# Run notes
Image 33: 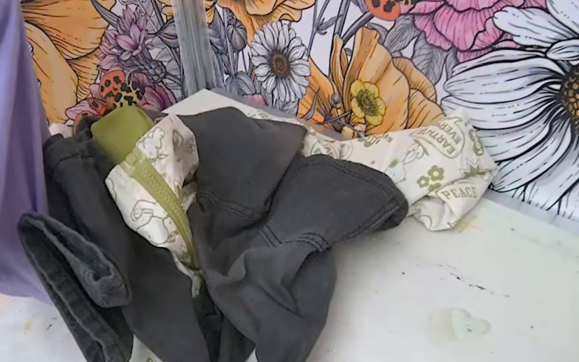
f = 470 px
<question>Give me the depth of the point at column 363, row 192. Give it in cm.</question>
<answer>about 48.0 centimeters</answer>
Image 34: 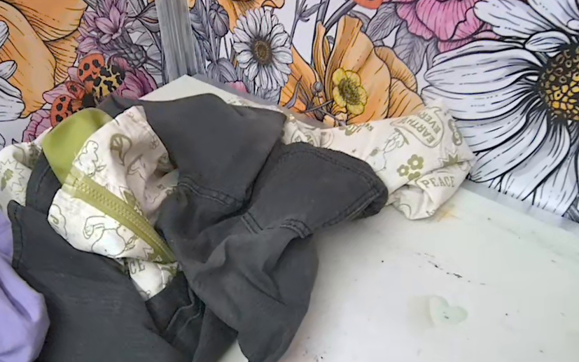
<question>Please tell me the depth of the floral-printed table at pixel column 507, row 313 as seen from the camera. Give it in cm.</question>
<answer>about 44.6 centimeters</answer>
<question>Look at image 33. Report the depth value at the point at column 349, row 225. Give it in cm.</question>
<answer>about 44.0 centimeters</answer>
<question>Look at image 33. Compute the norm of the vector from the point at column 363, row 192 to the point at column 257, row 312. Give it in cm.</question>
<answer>about 16.2 centimeters</answer>
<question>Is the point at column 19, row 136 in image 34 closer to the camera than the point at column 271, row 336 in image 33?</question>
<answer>no</answer>
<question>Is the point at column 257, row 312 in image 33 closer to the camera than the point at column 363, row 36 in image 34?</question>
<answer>yes</answer>
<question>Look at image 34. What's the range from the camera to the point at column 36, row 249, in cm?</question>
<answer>about 38.4 centimeters</answer>
